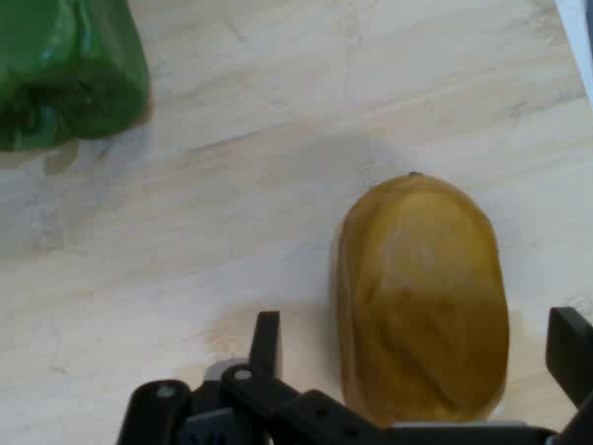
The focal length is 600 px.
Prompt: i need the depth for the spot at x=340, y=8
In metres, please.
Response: 0.248 metres

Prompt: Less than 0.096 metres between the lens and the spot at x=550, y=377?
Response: no

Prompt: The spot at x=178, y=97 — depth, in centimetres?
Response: 24.9 centimetres

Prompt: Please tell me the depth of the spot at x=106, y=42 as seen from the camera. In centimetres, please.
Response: 20.5 centimetres

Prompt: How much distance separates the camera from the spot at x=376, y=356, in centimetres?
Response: 18.0 centimetres

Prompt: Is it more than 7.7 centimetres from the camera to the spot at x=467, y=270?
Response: yes

